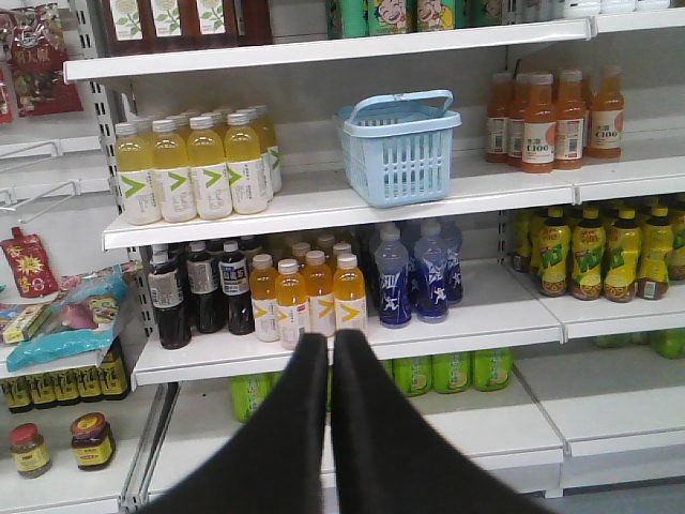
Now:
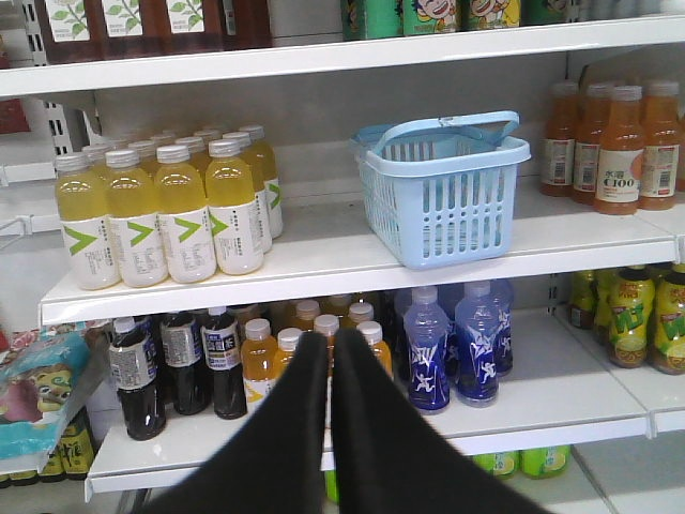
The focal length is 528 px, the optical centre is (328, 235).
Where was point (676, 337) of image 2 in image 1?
[588, 270]
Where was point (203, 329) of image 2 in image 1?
[220, 263]
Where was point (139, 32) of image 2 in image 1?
[179, 33]
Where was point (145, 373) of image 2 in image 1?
[175, 295]
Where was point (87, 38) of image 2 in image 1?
[140, 37]
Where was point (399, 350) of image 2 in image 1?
[374, 286]
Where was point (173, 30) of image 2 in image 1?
[203, 32]
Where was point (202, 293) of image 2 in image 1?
[222, 227]
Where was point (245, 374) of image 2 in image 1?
[253, 296]
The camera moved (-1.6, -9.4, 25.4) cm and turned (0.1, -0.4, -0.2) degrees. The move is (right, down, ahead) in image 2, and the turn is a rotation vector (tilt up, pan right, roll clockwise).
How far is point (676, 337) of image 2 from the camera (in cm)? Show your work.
In image 1: (588, 270)
Lens distortion: small
Corrected for the turn = (588, 270) rotated by (-0.1, 0.4, 0.2) degrees = (593, 272)
Disparity in x = 593 - 676 = -83 px
Pixels from centre = 593 - 328 = 265 px
Depth = (focal length × move right - pixels from centre × move ahead) / disparity = (528 × (-1.6) - 265 × 25.4) / (-83) = (-844.8 - 6731) / (-83) = -7575.8 / (-83) = 91.3 cm
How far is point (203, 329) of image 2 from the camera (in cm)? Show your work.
In image 1: (220, 263)
Lens distortion: small
Corrected for the turn = (220, 263) rotated by (-0.1, 0.4, 0.2) degrees = (224, 264)
Disparity in y = 264 - 329 = -65 px
Pixels from centre = 264 - 235 = 29 px
Depth = (focal length × move down - pixels from centre × move ahead) / disparity = (528 × (-9.4) - 29 × 25.4) / (-65) = (-4963.2 - 736.6) / (-65) = -5699.8 / (-65) = 87.7 cm
